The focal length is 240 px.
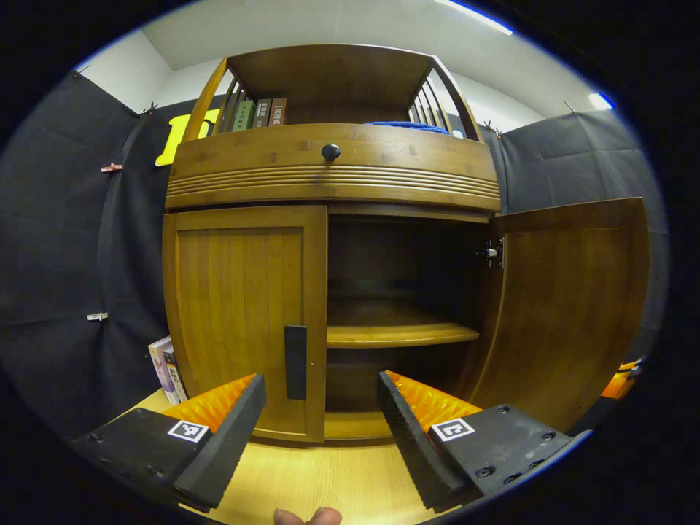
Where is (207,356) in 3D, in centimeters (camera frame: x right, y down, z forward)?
(-24.0, 18.6, 31.7)

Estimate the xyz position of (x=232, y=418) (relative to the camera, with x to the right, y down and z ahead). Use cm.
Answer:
(-5.2, 8.5, 7.6)

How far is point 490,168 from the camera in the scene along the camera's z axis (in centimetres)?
32.1

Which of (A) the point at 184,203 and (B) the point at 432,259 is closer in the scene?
(A) the point at 184,203

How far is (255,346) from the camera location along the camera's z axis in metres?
0.322

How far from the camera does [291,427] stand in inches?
13.62

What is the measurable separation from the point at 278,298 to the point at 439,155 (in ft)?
1.157

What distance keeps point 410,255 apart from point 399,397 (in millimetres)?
620

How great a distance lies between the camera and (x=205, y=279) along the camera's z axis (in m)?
0.310

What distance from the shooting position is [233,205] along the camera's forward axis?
310 millimetres

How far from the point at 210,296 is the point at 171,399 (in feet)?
1.750

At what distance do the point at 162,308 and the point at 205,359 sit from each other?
0.597 m

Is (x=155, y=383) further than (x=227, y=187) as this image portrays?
Yes

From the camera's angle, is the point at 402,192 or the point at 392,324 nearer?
the point at 402,192

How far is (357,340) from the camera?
1.143 feet

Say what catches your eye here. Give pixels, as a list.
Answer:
- wooden table (321,477)

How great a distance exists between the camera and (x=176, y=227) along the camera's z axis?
11.64 inches

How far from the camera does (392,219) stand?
0.377m
